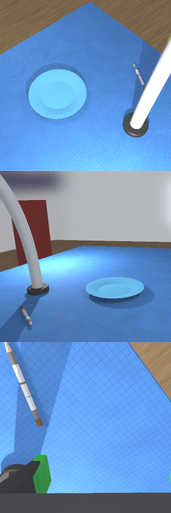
the depth at the pencil seen at column 22, row 384? Round it.
=> That's 35 cm.
Using depth, how far is the spot at column 21, row 373 from the spot at column 103, row 352? Round it.
=> About 14 cm.
In this photo, does the spot at column 161, row 445 lie less than 60 cm from the point the shot was taken from?
=> yes
What's the distance to the spot at column 21, row 373 from the camera position? Round it.
=> Around 35 cm.
I want to know how far the spot at column 125, row 416 is from the camera. Round it.
=> About 37 cm.
From the camera's point of view, which is nearer: the spot at column 118, row 365 or the spot at column 106, row 427?
=> The spot at column 118, row 365.
